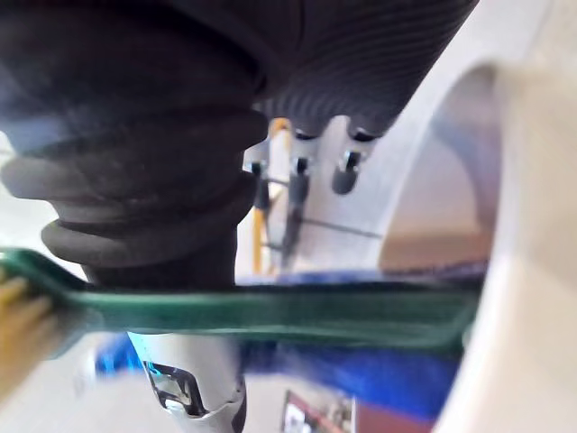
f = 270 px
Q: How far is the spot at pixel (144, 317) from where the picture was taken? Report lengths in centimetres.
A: Close to 7 centimetres.
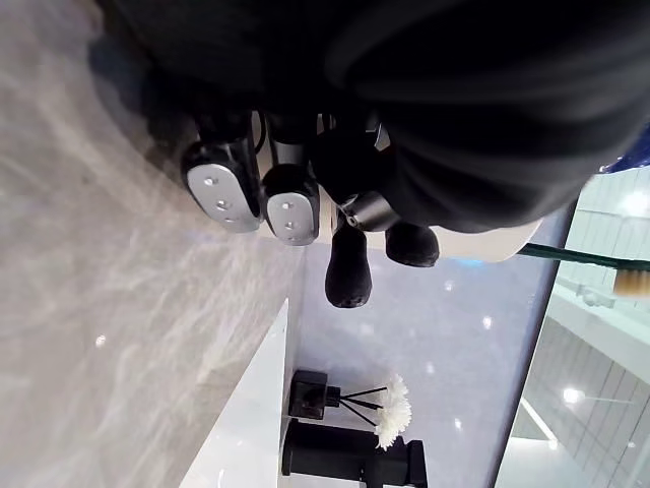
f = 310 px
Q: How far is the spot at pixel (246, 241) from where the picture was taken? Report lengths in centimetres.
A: Close to 17 centimetres.
